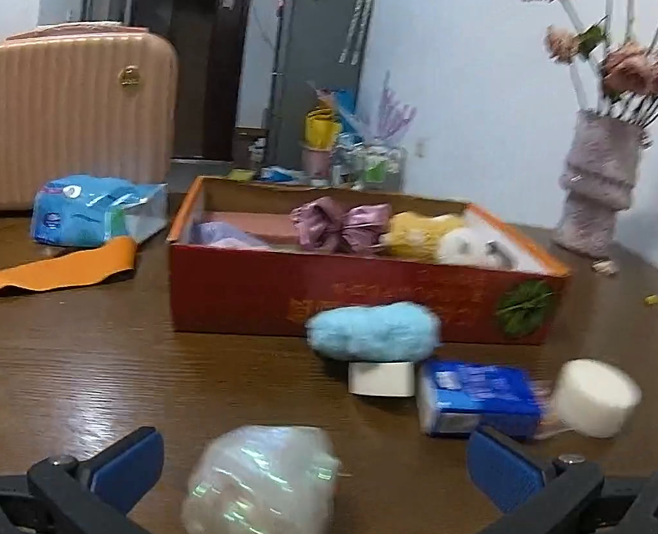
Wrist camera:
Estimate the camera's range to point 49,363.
28.1 centimeters.
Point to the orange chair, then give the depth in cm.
Not found.
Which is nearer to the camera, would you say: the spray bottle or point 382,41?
Can't see any spray bottle.
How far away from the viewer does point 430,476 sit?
24.2 centimeters.
